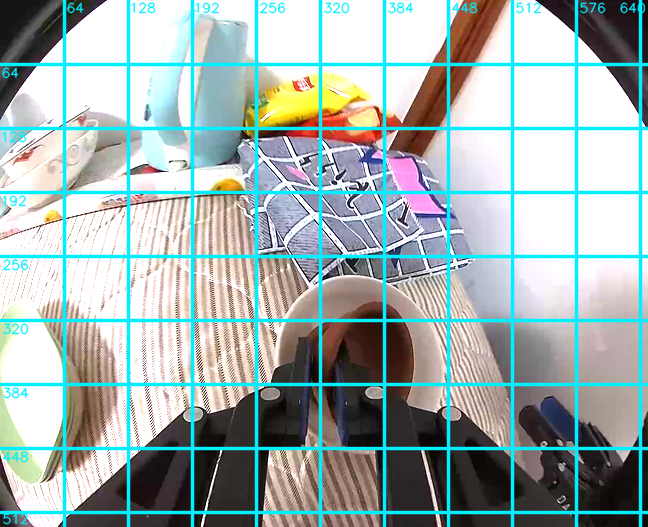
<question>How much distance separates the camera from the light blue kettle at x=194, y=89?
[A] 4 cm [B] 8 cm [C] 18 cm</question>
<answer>C</answer>
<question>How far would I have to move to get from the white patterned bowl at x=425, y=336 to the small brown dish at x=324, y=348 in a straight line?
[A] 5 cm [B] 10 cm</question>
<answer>B</answer>
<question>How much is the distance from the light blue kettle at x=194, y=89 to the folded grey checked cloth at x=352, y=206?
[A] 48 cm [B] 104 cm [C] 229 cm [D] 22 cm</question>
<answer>D</answer>
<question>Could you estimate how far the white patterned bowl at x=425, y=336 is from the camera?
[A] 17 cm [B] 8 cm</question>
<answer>A</answer>
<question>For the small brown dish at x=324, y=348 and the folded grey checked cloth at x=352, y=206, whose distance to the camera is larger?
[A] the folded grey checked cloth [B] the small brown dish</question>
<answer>A</answer>
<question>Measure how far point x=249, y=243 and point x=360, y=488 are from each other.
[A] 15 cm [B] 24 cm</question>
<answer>B</answer>
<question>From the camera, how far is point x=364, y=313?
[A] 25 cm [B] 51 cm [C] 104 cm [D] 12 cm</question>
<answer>D</answer>
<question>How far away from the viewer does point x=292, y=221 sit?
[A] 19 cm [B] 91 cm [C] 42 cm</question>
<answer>A</answer>
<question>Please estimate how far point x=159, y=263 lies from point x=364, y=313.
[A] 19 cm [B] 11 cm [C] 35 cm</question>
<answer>A</answer>
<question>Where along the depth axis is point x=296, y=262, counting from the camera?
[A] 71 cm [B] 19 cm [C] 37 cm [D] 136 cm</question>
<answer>B</answer>
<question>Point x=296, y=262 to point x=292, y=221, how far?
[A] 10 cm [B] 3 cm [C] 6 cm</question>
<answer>B</answer>
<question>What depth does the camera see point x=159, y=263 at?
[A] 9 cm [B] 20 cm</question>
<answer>B</answer>
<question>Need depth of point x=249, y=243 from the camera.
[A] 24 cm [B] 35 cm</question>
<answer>A</answer>
